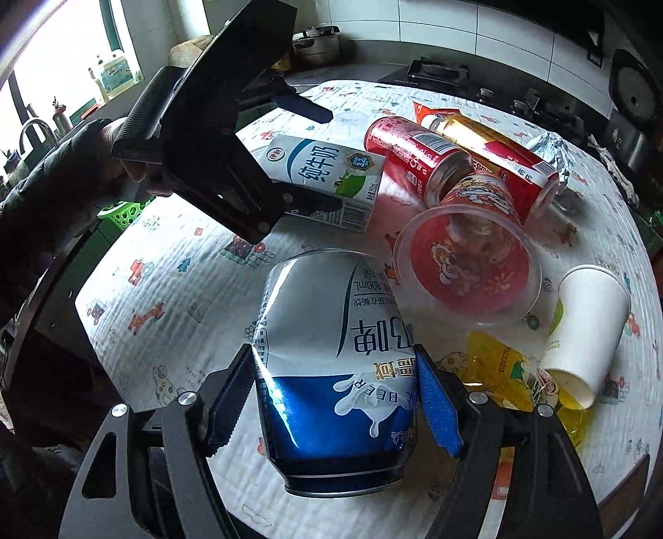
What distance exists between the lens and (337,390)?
0.301 feet

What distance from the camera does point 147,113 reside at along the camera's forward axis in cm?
8.2

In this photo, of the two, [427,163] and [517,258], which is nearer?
[517,258]

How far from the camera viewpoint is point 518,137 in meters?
0.32

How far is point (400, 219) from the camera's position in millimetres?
221

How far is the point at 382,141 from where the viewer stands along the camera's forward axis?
8.43 inches

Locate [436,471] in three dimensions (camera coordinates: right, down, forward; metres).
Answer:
(0.063, 0.113, 0.112)

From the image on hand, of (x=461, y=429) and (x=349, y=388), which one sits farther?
(x=349, y=388)

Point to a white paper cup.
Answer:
[588,327]

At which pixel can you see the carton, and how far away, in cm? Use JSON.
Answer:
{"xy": [314, 174], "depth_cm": 18.9}

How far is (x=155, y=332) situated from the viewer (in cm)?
18.4

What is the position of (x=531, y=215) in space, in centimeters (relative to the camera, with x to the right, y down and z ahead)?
(18.9, -6.3, 17.9)

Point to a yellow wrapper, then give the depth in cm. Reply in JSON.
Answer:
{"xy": [497, 365], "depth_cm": 10.1}

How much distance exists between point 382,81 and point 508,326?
2.405 feet

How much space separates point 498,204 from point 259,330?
14.6cm

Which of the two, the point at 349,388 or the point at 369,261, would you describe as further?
the point at 369,261

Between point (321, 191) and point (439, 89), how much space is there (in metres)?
0.67

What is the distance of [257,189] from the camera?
0.459 ft

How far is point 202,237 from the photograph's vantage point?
9.44 inches

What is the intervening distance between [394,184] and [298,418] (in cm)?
23.9
